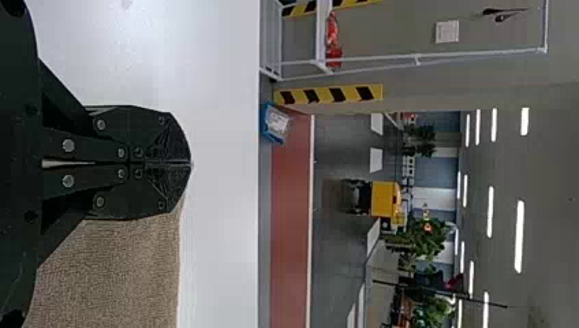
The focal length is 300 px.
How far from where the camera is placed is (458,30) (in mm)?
1704

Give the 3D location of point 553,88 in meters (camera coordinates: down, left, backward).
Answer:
(-0.411, -1.455, -1.614)

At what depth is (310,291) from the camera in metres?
3.251

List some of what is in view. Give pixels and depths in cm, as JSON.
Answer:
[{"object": "yellow machine", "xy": [387, 200], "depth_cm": 449.4}]

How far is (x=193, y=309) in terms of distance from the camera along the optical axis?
37.0 cm

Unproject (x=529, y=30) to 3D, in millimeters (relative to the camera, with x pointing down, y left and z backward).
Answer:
(-704, -1277, -1561)

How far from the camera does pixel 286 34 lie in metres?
2.169

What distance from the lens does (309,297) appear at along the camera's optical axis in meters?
3.178

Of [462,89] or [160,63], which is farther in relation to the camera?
[462,89]

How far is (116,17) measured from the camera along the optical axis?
0.268 metres

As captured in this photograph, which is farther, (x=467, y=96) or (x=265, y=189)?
(x=265, y=189)

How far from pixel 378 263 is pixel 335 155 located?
4799mm

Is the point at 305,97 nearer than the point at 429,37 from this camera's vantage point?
No

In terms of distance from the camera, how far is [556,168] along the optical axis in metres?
3.932

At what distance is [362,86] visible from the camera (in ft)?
6.380

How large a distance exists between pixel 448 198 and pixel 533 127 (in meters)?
8.408

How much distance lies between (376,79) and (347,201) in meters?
3.026

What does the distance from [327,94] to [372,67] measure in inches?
13.73
